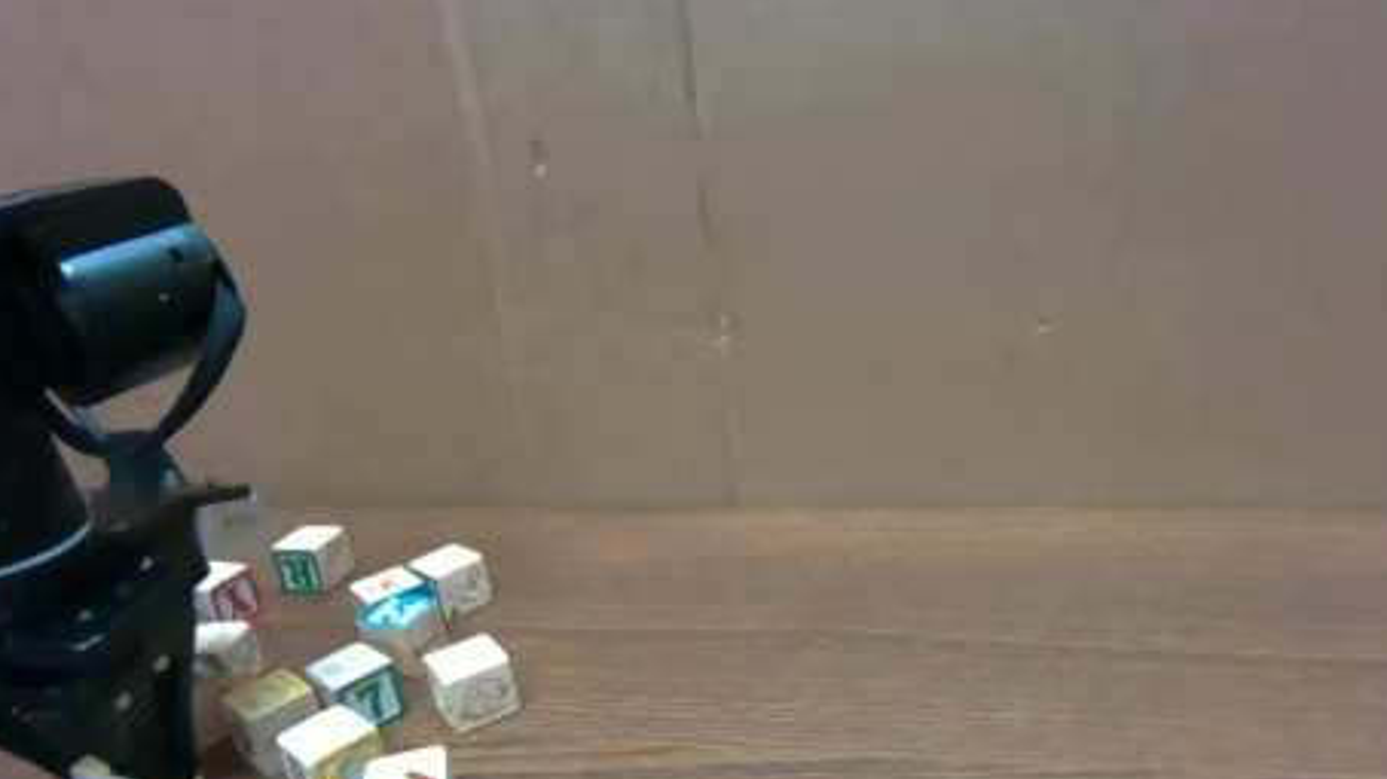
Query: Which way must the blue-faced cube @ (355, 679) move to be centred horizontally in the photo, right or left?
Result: right
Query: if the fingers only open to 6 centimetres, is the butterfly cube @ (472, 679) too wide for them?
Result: no
